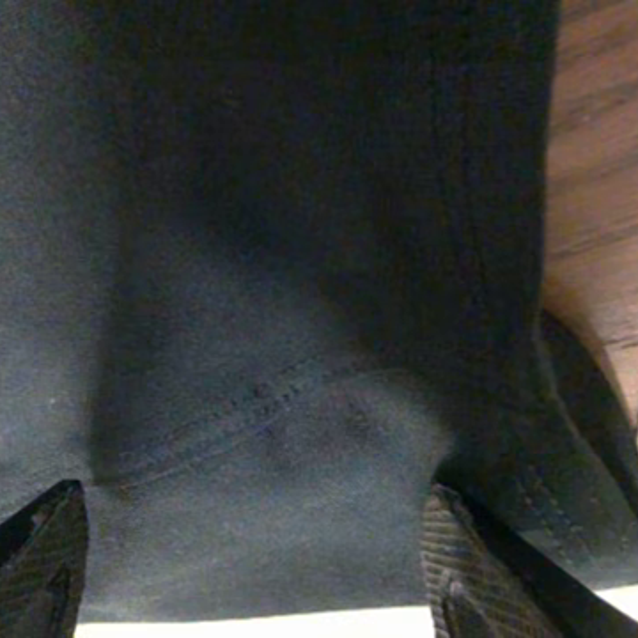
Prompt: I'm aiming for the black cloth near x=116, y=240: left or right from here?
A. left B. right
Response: A

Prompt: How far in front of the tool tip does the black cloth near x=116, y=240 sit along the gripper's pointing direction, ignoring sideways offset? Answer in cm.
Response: 0.9 centimetres

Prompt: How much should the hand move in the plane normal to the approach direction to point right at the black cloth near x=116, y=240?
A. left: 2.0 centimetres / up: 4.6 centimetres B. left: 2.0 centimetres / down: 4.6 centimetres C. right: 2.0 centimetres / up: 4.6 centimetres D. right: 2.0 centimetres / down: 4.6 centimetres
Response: A

